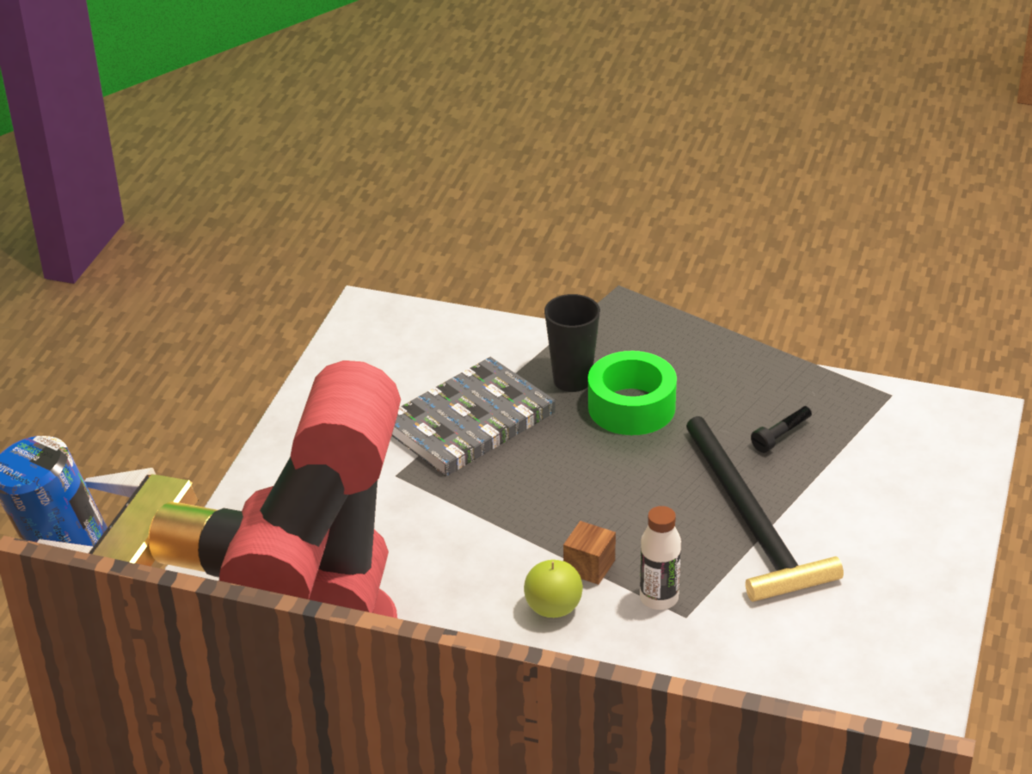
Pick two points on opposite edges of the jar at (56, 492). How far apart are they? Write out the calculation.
Real size ≈ 8.6 cm
Endpoints: (9, 517), (82, 480)
Size in pixels = √((82 − 9)² + (517 − 480)²) = 82 px
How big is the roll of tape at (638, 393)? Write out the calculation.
Real size ≈ 10.8 cm
Endpoints: (588, 393), (675, 393)
Size in pixels = 675 − 588 = 87 px
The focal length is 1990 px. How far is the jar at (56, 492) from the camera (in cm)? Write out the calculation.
Distance = focal length × real size ÷ size in pixels = 1990 × 8.6 ÷ 82 = 208.7 cm
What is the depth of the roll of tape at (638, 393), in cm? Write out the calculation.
Distance = focal length × real size ÷ size in pixels = 1990 × 10.8 ÷ 87 = 247.0 cm
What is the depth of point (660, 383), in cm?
252.3
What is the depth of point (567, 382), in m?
2.551
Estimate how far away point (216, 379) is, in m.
3.970
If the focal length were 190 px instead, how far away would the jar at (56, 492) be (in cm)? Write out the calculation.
Distance = focal length × real size ÷ size in pixels = 190 × 8.6 ÷ 82 = 19.9 cm
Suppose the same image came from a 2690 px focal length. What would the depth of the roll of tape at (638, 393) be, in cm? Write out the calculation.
Distance = focal length × real size ÷ size in pixels = 2690 × 10.8 ÷ 87 = 333.9 cm
